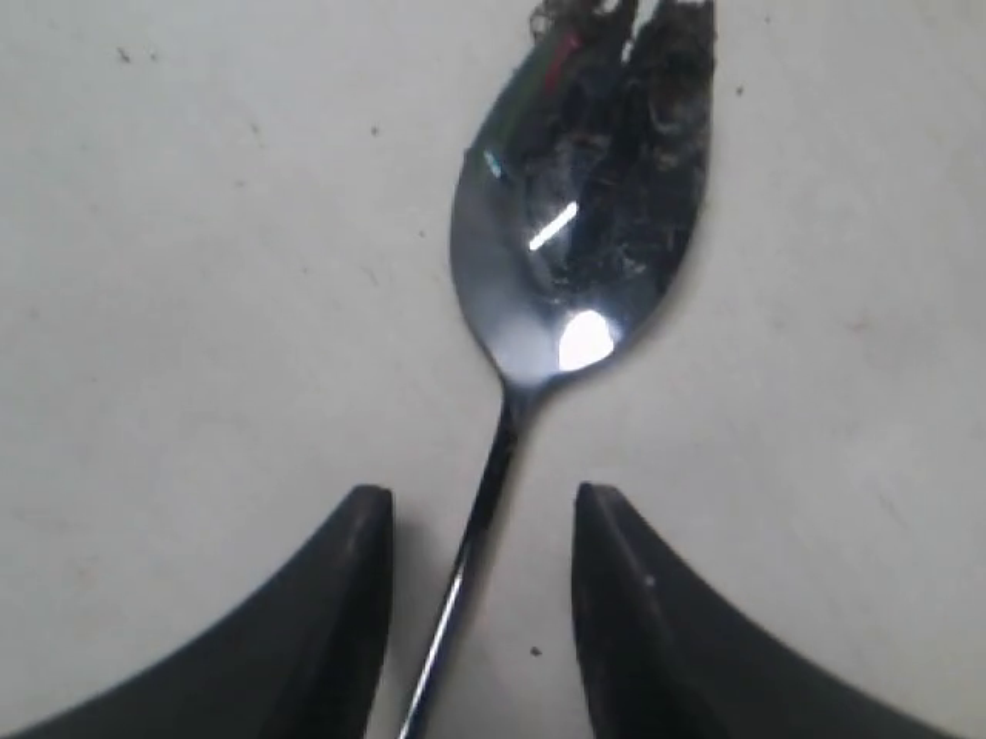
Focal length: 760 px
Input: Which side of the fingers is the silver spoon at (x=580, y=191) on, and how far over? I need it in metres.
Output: 0.015 metres right
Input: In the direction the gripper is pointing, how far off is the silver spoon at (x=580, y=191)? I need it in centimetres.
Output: about 2.2 centimetres
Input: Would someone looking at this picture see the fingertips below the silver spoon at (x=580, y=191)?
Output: yes
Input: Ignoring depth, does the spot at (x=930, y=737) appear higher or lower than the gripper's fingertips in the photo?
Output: lower
